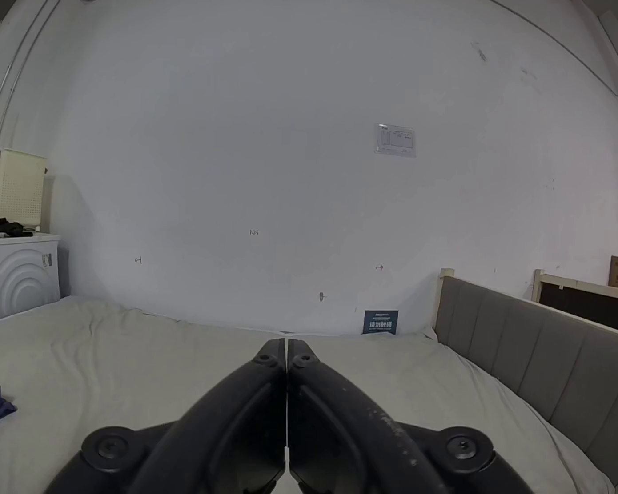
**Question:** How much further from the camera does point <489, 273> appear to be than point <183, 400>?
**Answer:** 67.0 centimeters

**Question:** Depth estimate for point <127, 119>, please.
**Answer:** 108.2 centimeters

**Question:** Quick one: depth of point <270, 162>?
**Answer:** 113.7 centimeters

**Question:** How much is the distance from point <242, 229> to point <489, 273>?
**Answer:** 136.4 centimeters

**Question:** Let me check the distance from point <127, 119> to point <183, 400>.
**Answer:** 146.2 centimeters

